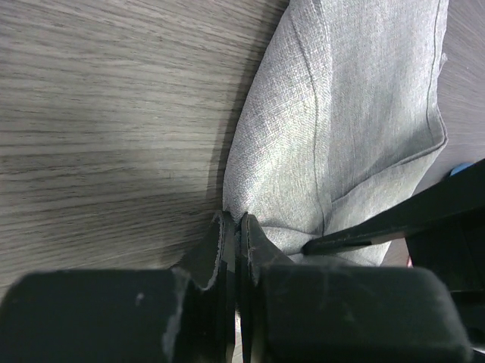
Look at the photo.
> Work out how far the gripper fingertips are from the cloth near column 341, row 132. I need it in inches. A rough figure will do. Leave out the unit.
4
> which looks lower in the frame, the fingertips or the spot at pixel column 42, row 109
the fingertips
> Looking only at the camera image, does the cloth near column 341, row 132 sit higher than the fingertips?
yes
